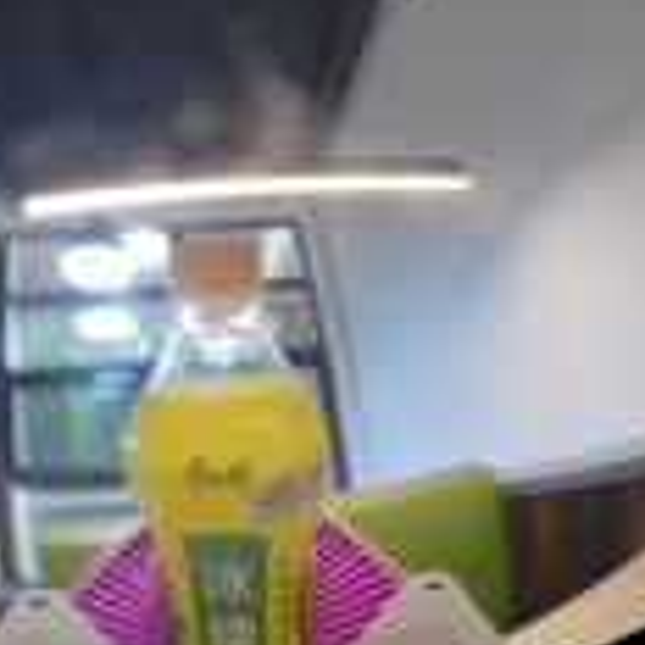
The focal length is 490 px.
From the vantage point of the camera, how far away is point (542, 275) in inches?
63.32

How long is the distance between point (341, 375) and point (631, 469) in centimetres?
261.1

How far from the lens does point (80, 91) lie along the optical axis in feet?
8.16

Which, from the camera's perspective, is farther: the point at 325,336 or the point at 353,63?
the point at 325,336

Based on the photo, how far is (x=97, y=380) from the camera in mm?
2968

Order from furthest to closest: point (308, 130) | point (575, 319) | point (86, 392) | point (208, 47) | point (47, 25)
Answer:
point (308, 130), point (86, 392), point (208, 47), point (47, 25), point (575, 319)

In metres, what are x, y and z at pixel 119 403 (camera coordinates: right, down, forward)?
(-1.325, 0.542, 2.985)

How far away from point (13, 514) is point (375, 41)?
359.1cm

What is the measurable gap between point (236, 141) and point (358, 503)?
2.74 meters

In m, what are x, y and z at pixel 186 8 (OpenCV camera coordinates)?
(-0.677, -1.765, 2.224)

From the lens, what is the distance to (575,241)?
1.42 meters

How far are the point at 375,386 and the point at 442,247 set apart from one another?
1.19 m

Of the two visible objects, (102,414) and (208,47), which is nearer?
(208,47)

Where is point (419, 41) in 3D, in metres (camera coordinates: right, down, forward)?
(0.532, -1.340, 2.042)

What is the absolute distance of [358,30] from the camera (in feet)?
7.50

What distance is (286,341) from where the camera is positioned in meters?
3.57

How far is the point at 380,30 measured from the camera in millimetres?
2353

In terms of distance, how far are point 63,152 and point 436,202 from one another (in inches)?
97.61

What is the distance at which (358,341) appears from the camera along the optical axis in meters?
3.32

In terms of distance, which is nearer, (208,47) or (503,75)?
(503,75)

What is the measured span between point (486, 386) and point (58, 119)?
2924 mm

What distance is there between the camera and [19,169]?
2848mm

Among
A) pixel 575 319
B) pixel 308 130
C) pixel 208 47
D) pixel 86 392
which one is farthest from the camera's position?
pixel 308 130
